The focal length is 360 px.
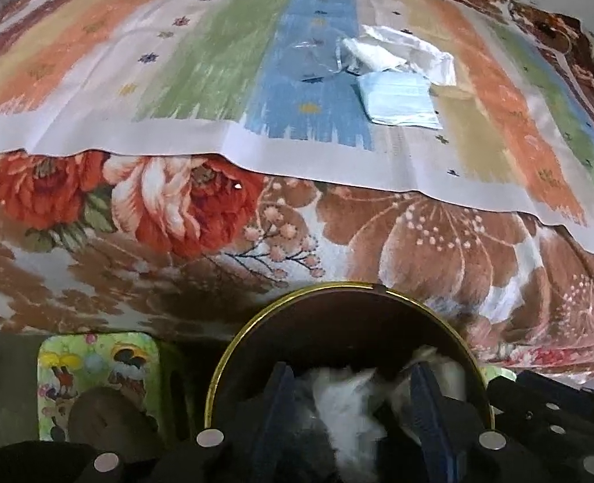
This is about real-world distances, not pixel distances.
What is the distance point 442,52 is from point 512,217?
21.8 centimetres

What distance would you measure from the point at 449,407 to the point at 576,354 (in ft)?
1.71

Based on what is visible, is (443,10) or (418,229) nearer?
(418,229)

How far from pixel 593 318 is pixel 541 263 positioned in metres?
0.13

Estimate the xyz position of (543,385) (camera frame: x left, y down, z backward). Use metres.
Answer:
(-0.138, 0.079, -0.154)

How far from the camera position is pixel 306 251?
0.28 m

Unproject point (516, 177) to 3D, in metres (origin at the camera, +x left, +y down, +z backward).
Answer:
(-0.234, -0.077, -0.332)

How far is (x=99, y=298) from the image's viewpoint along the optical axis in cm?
37.3

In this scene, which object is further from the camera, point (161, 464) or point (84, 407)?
point (84, 407)

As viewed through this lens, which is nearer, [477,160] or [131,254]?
[131,254]

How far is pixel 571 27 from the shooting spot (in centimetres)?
88.4

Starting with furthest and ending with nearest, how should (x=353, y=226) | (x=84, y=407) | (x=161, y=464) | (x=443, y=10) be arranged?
(x=443, y=10), (x=84, y=407), (x=353, y=226), (x=161, y=464)

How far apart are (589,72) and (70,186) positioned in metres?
1.43

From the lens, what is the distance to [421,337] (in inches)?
12.60

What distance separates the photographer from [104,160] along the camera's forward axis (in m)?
0.26

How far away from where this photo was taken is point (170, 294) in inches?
13.52

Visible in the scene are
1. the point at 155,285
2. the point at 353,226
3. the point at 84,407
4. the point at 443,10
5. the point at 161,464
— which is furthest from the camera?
the point at 443,10

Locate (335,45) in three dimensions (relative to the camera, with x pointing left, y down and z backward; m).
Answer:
(-0.042, -0.268, -0.431)

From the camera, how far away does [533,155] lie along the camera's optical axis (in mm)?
409

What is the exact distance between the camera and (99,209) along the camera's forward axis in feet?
0.84

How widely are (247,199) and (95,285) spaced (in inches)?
8.21

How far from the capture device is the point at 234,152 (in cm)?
27.5

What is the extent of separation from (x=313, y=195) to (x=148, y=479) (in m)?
0.24
